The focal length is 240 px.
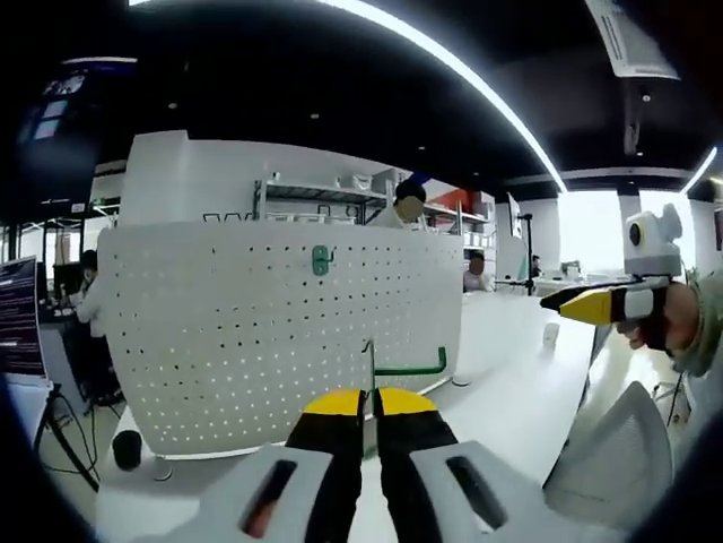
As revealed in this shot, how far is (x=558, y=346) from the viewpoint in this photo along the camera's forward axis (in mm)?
640

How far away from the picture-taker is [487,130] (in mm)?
2522

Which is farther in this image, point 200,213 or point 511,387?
point 200,213

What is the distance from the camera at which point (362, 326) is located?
39.6 centimetres

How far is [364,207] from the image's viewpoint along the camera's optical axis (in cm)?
331.2

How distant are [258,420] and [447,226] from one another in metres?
4.345

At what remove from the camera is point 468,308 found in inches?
54.12

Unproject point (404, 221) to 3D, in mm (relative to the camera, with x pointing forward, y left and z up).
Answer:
(1669, -283, 397)

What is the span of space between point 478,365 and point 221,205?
2.805 m

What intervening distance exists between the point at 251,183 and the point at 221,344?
2745 mm

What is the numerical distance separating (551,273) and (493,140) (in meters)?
2.250

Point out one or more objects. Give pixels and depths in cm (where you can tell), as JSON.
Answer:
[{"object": "green hook", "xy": [408, 371]}, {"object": "desk", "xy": [508, 396], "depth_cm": 43.4}, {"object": "white perforated mounting plate", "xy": [226, 328], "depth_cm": 27.6}, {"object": "green clip", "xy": [321, 261], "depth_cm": 34.8}]

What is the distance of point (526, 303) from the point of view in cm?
140.5

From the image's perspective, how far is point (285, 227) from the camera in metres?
0.313

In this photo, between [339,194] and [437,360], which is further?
[339,194]

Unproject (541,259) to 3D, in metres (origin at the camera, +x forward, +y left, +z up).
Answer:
(4.418, -4.065, 0.392)

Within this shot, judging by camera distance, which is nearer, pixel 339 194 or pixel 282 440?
pixel 282 440

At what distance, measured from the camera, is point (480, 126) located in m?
2.447
